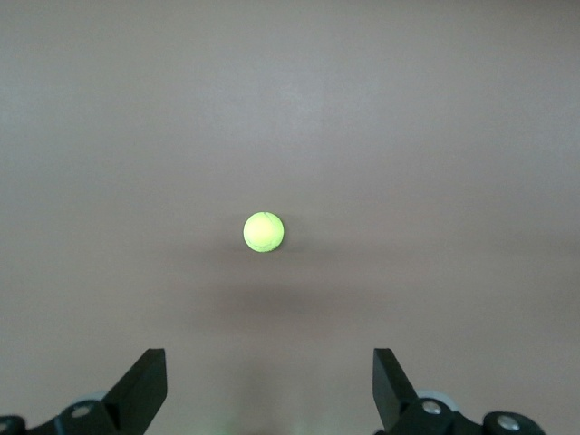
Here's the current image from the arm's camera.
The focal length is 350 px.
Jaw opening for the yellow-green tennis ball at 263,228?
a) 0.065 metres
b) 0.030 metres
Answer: a)
